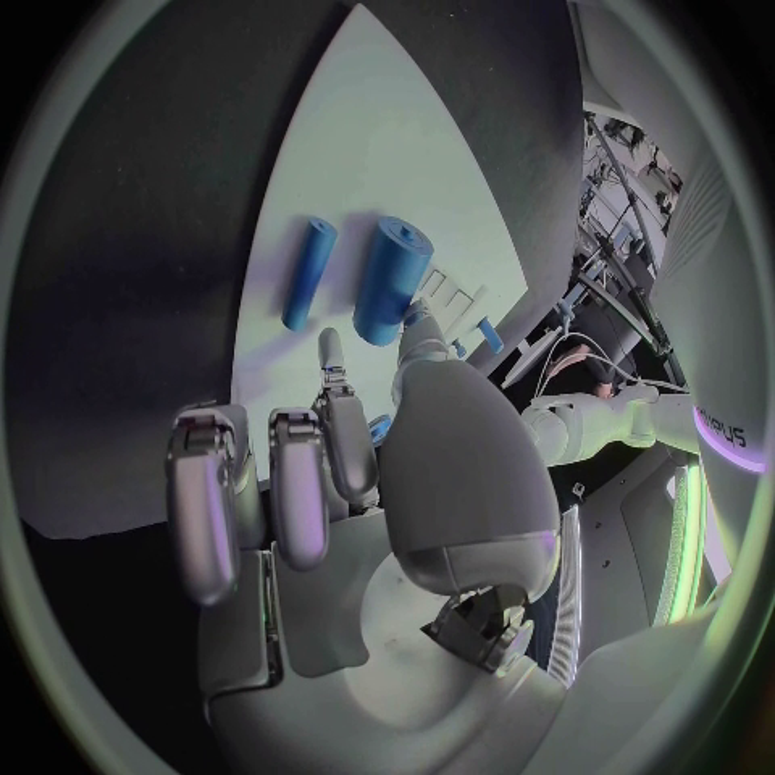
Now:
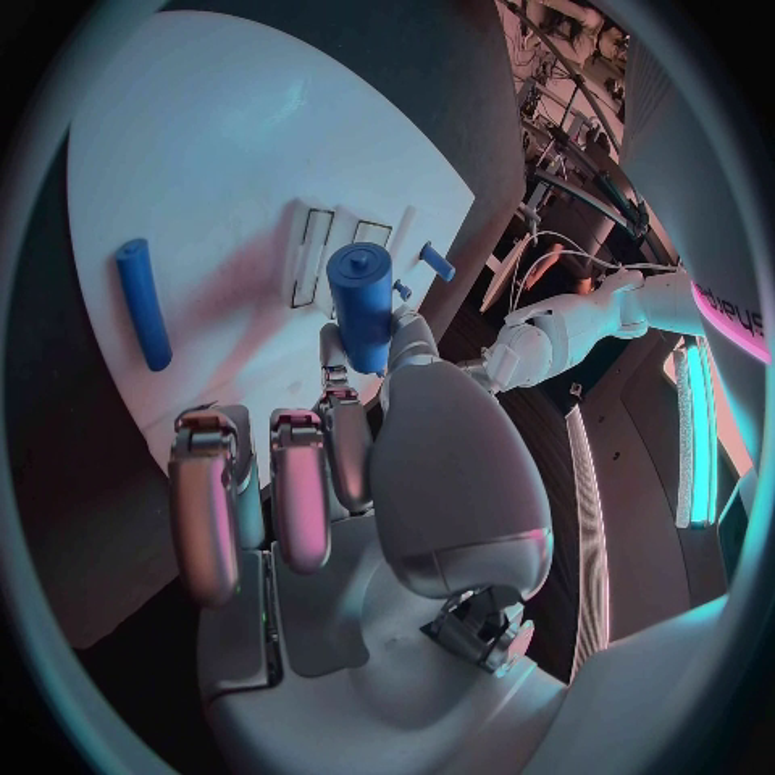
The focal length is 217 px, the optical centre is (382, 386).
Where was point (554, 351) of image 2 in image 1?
[569, 441]
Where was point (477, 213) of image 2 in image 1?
[525, 301]
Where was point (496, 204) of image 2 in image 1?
[540, 296]
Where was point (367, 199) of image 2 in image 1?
[462, 271]
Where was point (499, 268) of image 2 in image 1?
[527, 351]
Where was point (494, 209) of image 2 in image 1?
[538, 300]
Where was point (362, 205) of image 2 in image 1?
[457, 274]
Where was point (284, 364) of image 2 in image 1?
[360, 371]
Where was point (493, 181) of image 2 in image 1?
[543, 277]
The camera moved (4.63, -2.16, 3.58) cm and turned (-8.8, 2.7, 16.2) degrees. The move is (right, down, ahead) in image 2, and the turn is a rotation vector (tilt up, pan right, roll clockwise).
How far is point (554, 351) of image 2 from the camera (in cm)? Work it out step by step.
In image 1: (569, 441)
Lens distortion: too large to triangulate
Estimated depth ≈ 30.6 cm
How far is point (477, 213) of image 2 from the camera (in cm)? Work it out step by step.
In image 1: (525, 301)
Lens distortion: too large to triangulate
Estimated depth ≈ 31.1 cm
